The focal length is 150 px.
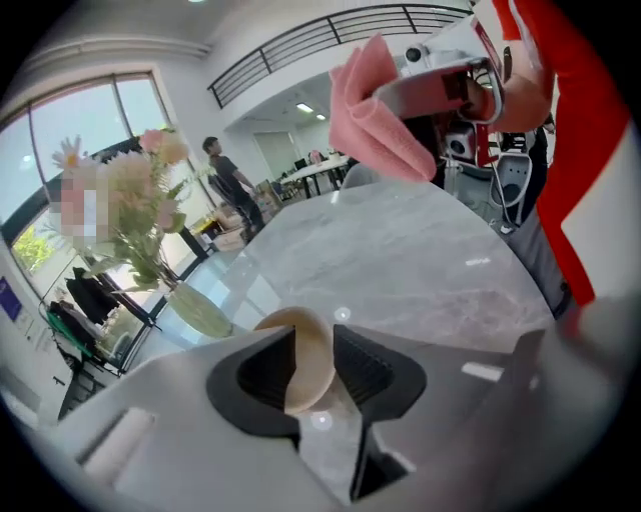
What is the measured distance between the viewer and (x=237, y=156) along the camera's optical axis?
10.323ft

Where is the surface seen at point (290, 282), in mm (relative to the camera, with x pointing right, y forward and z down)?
(-56, 318, 63)

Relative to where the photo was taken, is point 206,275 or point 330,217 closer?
point 330,217

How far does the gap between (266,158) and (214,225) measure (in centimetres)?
291.6

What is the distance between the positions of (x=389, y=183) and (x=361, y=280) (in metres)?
0.486

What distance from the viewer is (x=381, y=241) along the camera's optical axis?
12.14 inches

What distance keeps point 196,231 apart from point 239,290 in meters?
2.986

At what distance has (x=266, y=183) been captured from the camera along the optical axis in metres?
3.520

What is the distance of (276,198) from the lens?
377.8cm

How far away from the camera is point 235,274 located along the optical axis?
0.429 m

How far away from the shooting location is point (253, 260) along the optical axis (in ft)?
1.483

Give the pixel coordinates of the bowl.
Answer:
(299, 350)

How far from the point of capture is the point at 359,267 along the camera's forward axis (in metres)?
0.277

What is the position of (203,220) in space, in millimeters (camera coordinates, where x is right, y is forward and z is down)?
(-2288, 2612, -659)

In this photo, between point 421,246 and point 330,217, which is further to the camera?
point 330,217

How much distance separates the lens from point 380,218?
0.377 m

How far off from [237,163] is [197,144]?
1.100 meters

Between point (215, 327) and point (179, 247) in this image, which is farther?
point (179, 247)
